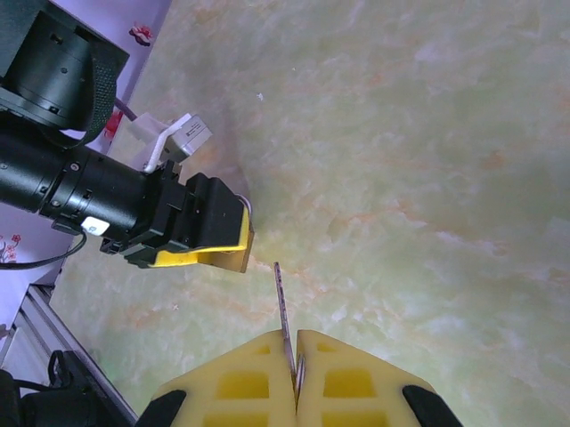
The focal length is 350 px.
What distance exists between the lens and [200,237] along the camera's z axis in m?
0.25

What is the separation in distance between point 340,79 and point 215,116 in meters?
0.17

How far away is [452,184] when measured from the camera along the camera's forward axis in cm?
23.2

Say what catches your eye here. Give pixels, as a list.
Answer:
- key (282, 307)

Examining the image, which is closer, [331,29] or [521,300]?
[521,300]

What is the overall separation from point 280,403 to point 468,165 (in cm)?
21.9

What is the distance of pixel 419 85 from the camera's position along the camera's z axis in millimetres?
267

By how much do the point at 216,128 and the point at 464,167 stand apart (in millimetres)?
276

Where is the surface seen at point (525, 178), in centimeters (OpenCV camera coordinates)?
(14.4, -2.2, 20.8)

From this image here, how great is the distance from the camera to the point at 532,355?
18.3 cm

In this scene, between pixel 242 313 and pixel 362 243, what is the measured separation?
0.13 m

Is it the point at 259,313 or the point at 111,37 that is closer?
the point at 259,313

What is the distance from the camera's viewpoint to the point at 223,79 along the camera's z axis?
1.404 ft

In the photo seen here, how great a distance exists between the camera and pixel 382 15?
0.31 meters

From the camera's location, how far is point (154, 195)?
243 millimetres

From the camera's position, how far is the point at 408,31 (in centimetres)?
28.7

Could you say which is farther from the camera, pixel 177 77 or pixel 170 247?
pixel 177 77

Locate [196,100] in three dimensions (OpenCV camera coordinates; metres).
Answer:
(-0.119, -0.148, 0.450)
